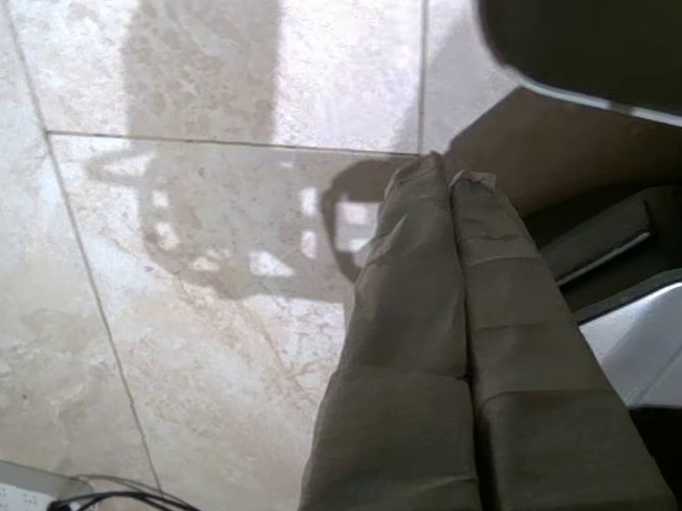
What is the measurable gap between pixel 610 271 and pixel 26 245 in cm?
59.9

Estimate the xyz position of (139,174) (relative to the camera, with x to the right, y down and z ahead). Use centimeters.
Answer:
(-18.6, -7.7, 64.1)

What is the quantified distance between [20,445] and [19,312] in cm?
26.8

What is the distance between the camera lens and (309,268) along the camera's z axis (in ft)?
2.222

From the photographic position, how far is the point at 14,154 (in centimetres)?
65.1

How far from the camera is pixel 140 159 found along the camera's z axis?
2.066 ft

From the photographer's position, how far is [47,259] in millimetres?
730

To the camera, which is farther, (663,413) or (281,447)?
(281,447)

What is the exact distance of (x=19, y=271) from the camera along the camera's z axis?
0.748 metres

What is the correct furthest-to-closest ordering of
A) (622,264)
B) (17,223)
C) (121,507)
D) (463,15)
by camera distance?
(121,507) → (17,223) → (463,15) → (622,264)

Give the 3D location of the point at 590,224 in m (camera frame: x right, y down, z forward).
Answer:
(0.142, -0.018, 0.377)

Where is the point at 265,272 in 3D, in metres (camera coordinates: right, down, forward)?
(-0.075, 0.016, 0.689)

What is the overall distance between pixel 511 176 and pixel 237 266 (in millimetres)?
287

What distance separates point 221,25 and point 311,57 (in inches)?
2.94

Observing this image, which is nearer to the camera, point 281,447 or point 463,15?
point 463,15

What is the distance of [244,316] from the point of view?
0.734m

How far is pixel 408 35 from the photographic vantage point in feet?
1.685

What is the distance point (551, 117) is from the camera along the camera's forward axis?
534 mm

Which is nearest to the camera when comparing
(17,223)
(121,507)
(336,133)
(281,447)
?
(336,133)

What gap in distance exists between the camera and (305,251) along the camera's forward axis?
66.5 cm

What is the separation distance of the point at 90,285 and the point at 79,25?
29.2cm

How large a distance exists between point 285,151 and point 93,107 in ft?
0.566
